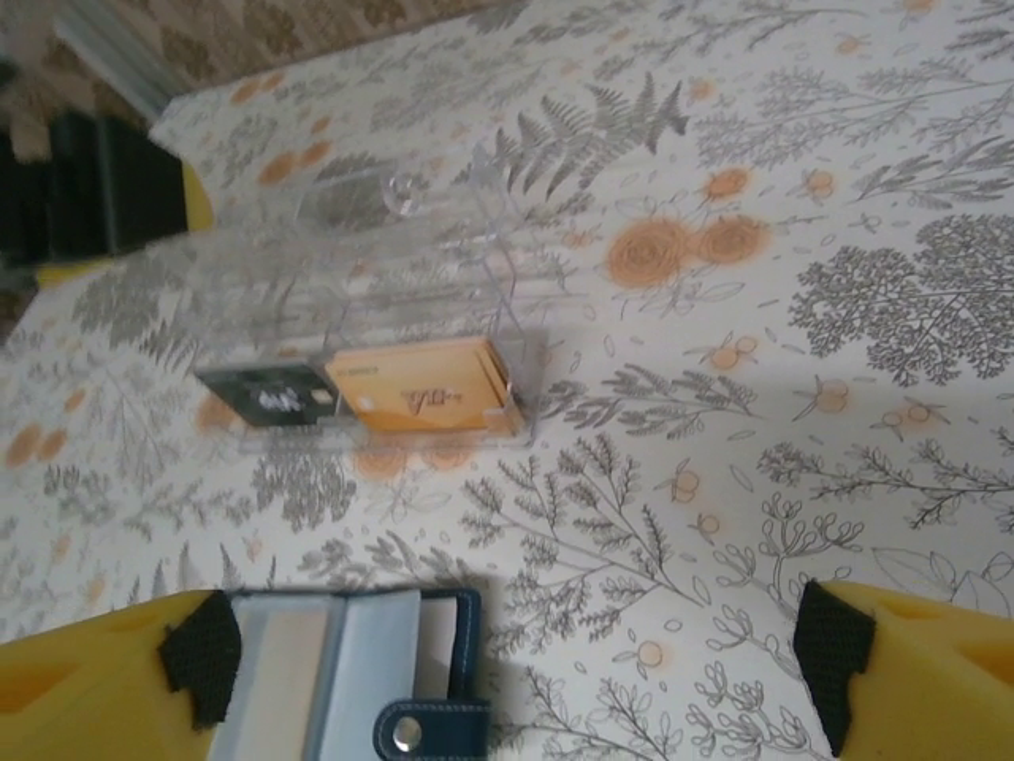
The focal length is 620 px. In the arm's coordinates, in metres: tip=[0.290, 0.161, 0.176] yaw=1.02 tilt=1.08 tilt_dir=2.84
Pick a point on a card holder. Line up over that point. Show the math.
Card holder: at (341, 673)
Spot straight below the gripper: (706, 712)
Error right in the picture ~ -0.149 m
Error up in the picture ~ 0.021 m
Picture right, in the arm's axes = (cos(yaw), sin(yaw)) = (cos(1.02), sin(1.02)) = (0.523, 0.852)
Picture up, in the arm's axes = (-sin(yaw), cos(yaw)) = (-0.852, 0.523)
Move = error right * picture right + error up * picture up = -0.149 * (0.523, 0.852) + 0.021 * (-0.852, 0.523) = (-0.096, -0.116) m
Goal = tip + move = (0.290, 0.161) + (-0.096, -0.116) = (0.194, 0.045) m
Length of the move = sqrt((-0.096)**2 + (-0.116)**2) = 0.151 m
Lined up to begin with (within 0.02 m)? 0.151 >= 0.02, so no
